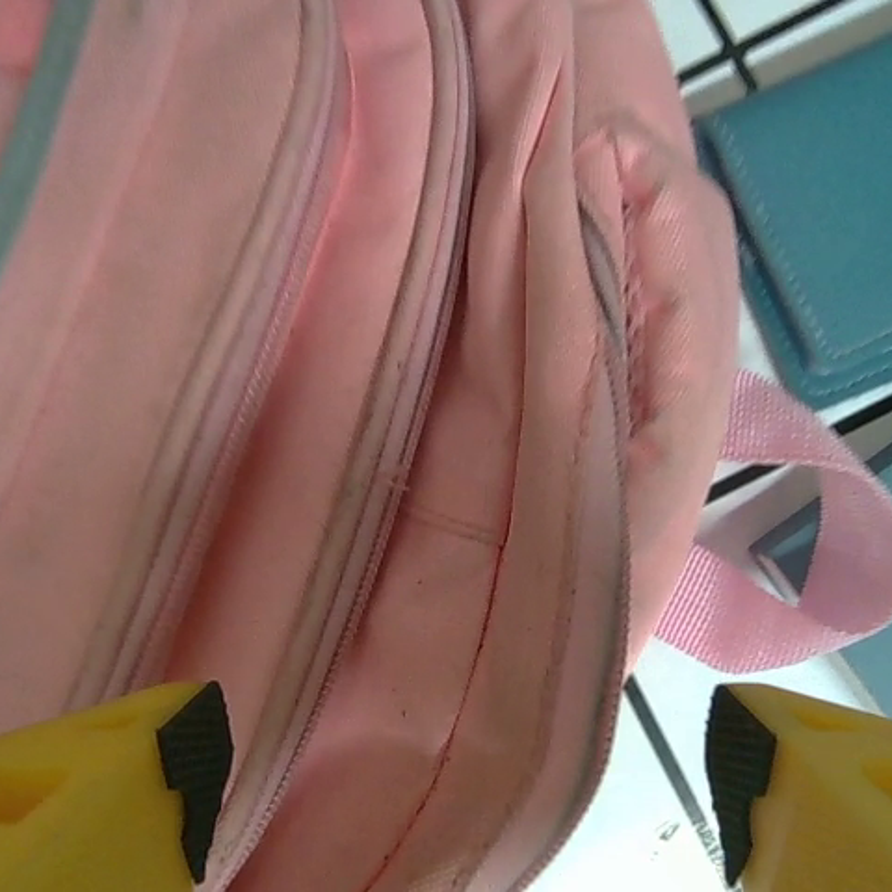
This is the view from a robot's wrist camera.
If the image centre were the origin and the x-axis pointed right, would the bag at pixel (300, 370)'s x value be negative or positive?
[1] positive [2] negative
[2] negative
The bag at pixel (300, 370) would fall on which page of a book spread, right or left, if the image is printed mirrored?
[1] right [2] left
[1] right
